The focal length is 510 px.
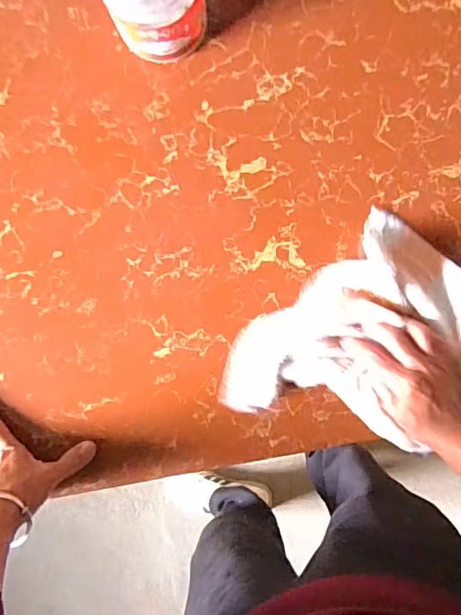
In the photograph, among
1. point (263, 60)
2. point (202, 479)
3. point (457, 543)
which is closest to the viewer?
point (457, 543)

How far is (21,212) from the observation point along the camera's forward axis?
54.3cm

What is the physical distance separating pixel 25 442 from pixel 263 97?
0.421 m

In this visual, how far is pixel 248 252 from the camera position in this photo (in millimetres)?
526

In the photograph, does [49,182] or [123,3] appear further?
[49,182]

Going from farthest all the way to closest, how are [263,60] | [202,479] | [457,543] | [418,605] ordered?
[202,479] → [263,60] → [457,543] → [418,605]

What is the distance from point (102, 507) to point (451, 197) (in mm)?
1002

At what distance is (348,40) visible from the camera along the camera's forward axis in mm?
523

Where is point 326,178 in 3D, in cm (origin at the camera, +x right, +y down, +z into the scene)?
(9.8, -12.8, 52.0)

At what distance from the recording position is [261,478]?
3.642 ft

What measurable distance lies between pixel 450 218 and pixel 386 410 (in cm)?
20.5

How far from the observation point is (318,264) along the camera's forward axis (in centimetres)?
51.9

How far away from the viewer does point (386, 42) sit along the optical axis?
1.702 feet

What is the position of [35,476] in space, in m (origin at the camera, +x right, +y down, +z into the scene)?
(-0.180, 0.159, 0.487)

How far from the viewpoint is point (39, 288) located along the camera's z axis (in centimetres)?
54.1

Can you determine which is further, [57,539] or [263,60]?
[57,539]

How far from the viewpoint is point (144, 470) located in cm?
52.7

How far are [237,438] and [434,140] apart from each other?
36.1 cm

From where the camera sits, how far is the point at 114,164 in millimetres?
538

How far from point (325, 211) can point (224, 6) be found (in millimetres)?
220

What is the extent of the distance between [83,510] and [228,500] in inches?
14.24

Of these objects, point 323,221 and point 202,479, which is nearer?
point 323,221

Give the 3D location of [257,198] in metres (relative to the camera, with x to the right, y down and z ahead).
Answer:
(0.029, -0.108, 0.527)
